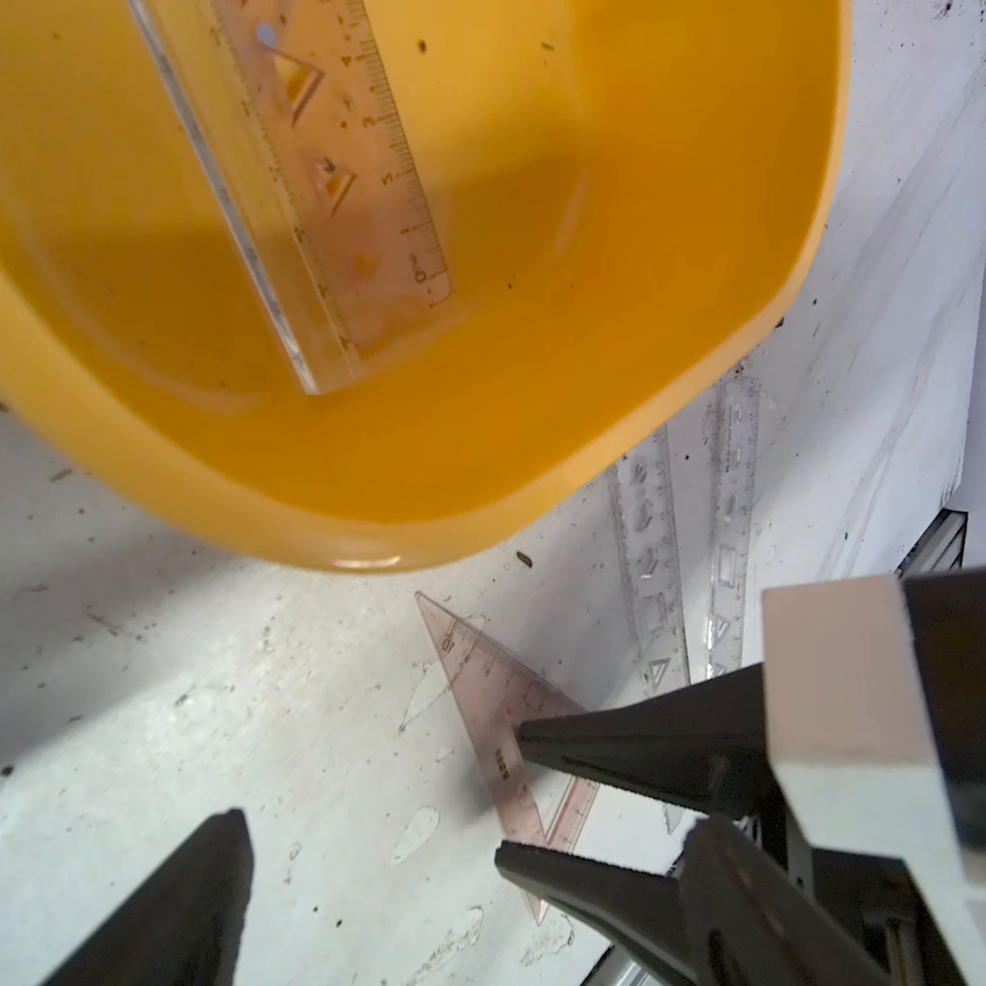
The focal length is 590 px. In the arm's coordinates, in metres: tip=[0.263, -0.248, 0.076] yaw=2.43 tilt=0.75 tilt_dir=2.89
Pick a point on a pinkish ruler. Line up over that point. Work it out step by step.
Pinkish ruler: at (503, 695)
Where the gripper would land: (310, 706)
Gap right in the picture ≈ 0.065 m
Gap up in the picture ≈ -0.018 m
Picture right, in the arm's axes = (cos(yaw), sin(yaw)) = (cos(2.43), sin(2.43)) = (-0.757, 0.653)
Picture up, in the arm's axes = (-sin(yaw), cos(yaw)) = (-0.653, -0.757)
Move = gap right · picture right + gap up · picture up = 0.065 · (-0.757, 0.653) + (-0.018) · (-0.653, -0.757) = (-0.037, 0.056) m
Goal = tip + move = (0.263, -0.248) + (-0.037, 0.056) = (0.226, -0.192) m
Length of the move = √((-0.037)² + 0.056²) = 0.067 m
Lined up before moving (within 0.02 m)? 0.067 ≥ 0.02, so no
